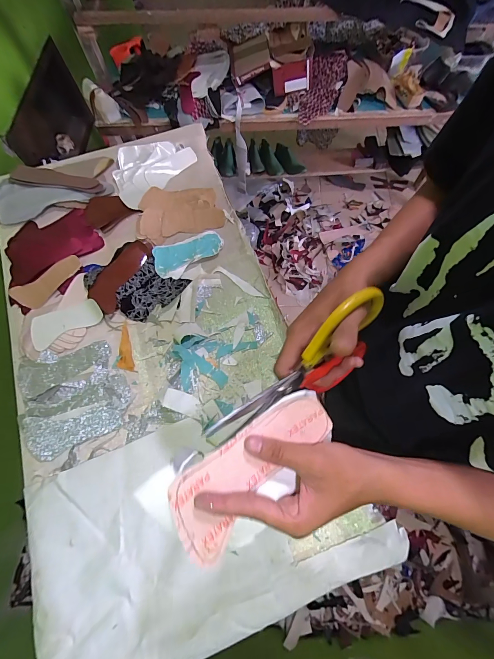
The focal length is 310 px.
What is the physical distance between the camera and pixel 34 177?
83.1 centimetres

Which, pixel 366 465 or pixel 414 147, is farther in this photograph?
pixel 414 147

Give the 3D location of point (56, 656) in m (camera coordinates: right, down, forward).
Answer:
(-0.303, 0.521, 0.522)

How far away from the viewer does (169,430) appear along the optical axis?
0.65m

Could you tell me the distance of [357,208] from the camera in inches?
69.40

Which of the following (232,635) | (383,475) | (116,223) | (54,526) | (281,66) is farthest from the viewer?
(281,66)

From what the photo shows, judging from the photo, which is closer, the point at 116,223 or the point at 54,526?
the point at 54,526

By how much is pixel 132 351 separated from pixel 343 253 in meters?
1.30

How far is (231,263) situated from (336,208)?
49.55 inches

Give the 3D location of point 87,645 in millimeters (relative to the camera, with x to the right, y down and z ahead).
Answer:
(-257, 510, 527)

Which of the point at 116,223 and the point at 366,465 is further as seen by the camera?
the point at 116,223

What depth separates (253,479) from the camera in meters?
0.28

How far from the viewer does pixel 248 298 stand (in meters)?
0.74

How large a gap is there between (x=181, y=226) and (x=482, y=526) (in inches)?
31.74

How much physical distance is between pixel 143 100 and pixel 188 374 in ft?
3.50

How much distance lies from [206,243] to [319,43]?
1176 mm

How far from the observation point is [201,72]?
1.11 m

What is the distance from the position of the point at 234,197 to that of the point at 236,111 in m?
0.64

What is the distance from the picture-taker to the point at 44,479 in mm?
619

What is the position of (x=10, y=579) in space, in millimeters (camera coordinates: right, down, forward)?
(-848, 897, 1178)

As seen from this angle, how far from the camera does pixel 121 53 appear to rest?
117.2 centimetres

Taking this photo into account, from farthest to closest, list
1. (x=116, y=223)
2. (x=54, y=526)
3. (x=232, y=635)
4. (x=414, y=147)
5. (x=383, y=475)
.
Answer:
(x=414, y=147) > (x=116, y=223) > (x=54, y=526) > (x=232, y=635) > (x=383, y=475)

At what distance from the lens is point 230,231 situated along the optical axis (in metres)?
0.81
